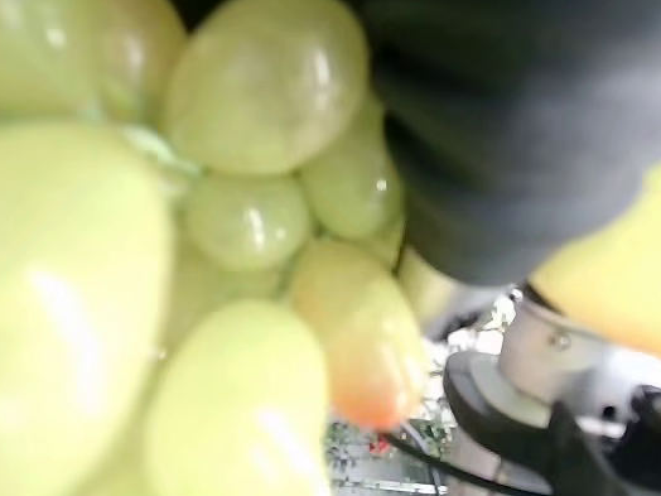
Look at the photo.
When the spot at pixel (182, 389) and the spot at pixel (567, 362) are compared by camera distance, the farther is the spot at pixel (567, 362).
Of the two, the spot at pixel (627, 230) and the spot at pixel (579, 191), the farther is the spot at pixel (627, 230).
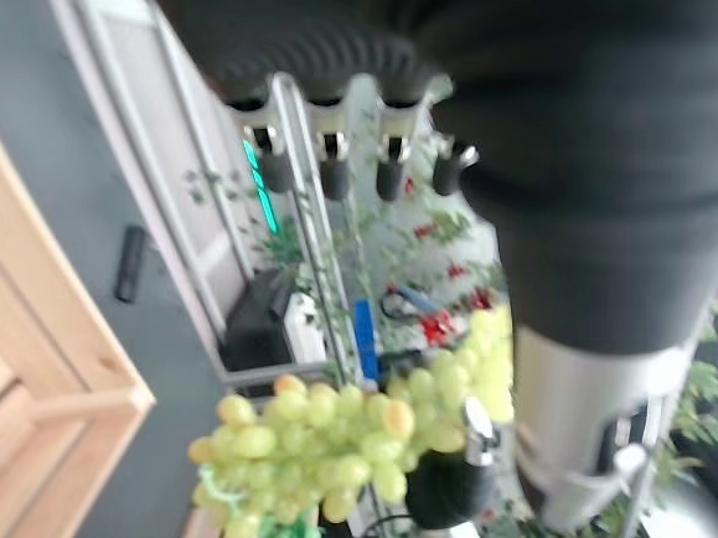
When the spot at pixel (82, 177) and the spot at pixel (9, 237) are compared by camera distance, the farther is the spot at pixel (82, 177).
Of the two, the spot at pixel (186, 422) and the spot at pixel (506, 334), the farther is the spot at pixel (186, 422).
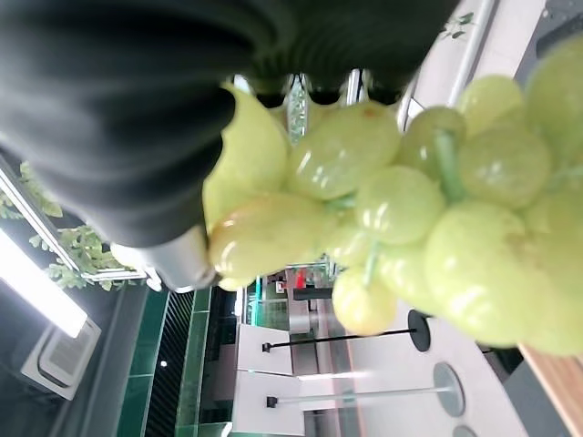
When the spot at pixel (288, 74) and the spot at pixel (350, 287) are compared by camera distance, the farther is the spot at pixel (350, 287).
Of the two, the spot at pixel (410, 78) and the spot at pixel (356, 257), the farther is the spot at pixel (356, 257).
